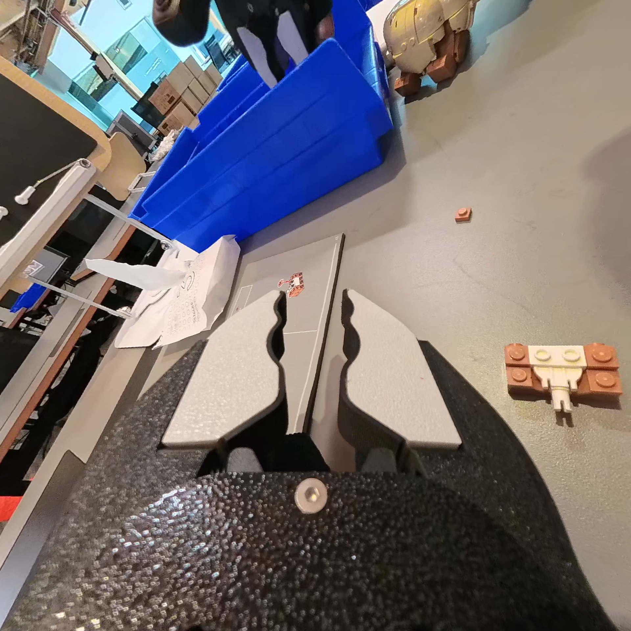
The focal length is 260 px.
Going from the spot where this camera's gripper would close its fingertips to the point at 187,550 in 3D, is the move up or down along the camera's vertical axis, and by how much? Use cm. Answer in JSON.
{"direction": "down", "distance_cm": 4.8}

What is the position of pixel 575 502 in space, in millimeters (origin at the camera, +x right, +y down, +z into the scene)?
(90, 65, 92)

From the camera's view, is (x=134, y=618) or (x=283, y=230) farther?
(x=283, y=230)

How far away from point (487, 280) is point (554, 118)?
0.12m

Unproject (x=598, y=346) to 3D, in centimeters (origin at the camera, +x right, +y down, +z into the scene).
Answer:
(10.3, 1.1, 9.6)

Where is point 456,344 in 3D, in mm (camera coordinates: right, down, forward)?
(74, 15, 139)

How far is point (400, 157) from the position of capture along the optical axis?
240 mm

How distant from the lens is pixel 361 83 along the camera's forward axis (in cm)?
19.1

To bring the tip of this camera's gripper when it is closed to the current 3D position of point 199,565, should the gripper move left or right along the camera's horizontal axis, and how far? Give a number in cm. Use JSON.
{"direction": "left", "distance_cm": 1.7}

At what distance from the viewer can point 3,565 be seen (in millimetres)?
298

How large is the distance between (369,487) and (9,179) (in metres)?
0.53

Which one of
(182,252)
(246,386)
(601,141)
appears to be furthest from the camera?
(182,252)

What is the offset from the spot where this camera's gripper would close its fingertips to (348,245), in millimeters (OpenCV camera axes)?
(29, -49, 82)

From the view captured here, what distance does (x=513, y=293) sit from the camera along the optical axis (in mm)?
135

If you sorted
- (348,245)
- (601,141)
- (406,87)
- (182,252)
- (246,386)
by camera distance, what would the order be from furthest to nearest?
1. (182,252)
2. (406,87)
3. (348,245)
4. (601,141)
5. (246,386)

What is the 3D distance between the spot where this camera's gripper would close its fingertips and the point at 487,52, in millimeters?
293

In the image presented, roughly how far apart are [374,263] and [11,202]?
0.46 metres

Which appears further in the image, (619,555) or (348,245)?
(348,245)

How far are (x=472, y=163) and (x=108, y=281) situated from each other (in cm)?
166.1

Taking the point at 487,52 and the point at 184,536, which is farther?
the point at 487,52

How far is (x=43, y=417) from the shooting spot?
128.9 centimetres

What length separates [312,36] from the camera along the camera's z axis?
0.25 metres

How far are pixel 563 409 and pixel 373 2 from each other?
2.547 feet

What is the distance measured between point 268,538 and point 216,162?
0.29m

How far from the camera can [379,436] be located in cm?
6.5

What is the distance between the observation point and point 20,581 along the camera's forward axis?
0.863ft

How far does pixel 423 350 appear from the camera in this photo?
0.291ft
